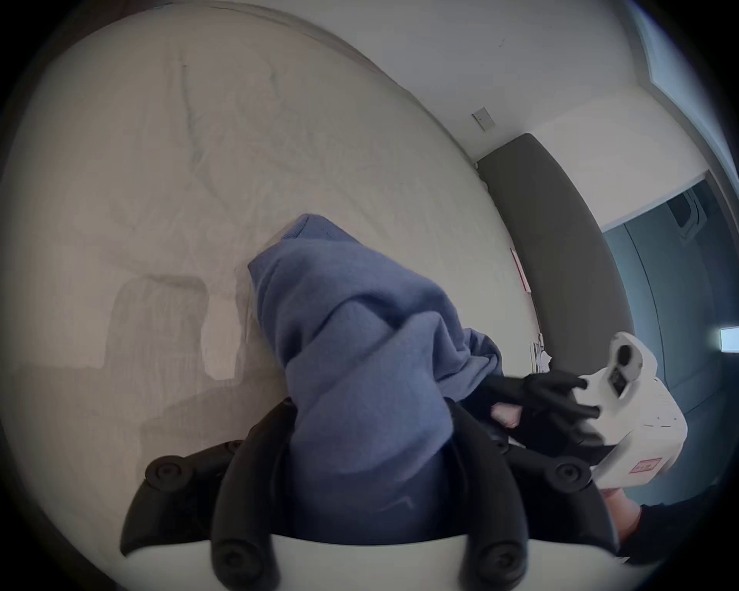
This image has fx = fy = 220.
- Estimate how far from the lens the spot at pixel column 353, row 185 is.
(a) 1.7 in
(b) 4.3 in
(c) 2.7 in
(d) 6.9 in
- d
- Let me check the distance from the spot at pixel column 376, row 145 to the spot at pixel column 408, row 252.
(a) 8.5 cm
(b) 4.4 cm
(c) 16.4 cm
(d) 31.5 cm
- c
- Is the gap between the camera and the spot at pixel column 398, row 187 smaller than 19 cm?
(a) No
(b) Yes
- a
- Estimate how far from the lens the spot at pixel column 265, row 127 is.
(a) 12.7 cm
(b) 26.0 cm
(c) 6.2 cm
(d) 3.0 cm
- a
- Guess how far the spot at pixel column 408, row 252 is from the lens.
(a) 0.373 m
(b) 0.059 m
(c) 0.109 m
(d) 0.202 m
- d
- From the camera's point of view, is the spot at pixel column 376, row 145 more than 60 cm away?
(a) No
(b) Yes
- a
